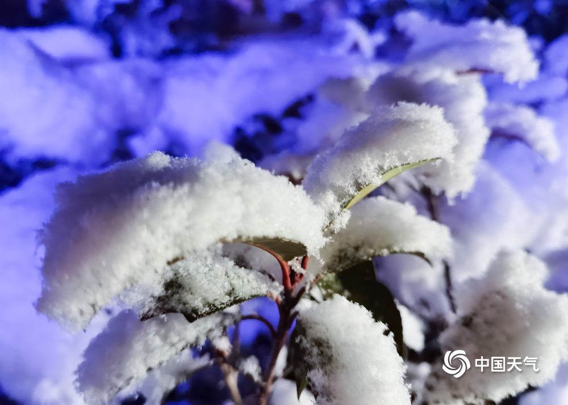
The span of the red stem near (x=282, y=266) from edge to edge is 0.2 cm.
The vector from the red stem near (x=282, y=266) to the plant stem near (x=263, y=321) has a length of 2.9 cm.
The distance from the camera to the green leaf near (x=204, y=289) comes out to 9.9 cm.
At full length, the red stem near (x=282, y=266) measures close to 1.6 cm.
